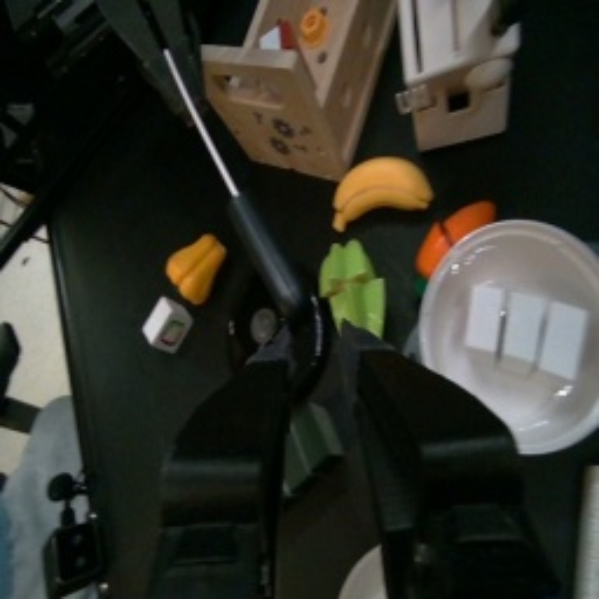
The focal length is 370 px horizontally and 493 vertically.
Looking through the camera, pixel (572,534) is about 25 centimeters away.
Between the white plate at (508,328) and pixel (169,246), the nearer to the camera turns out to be the white plate at (508,328).
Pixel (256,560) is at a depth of 7 centimeters.
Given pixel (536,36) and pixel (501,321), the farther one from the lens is pixel (536,36).
